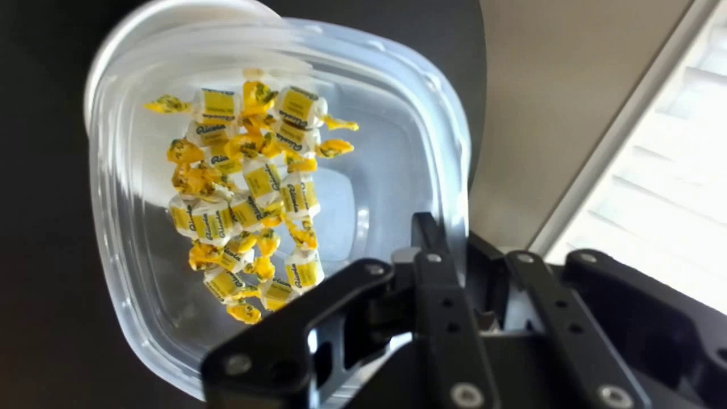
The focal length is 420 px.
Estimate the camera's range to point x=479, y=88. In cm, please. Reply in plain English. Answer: The camera is 62.2 cm from point x=479, y=88.
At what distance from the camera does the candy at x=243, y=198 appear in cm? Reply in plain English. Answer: It's 19.5 cm away.
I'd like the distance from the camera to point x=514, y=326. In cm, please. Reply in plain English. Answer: About 10.6 cm from the camera.
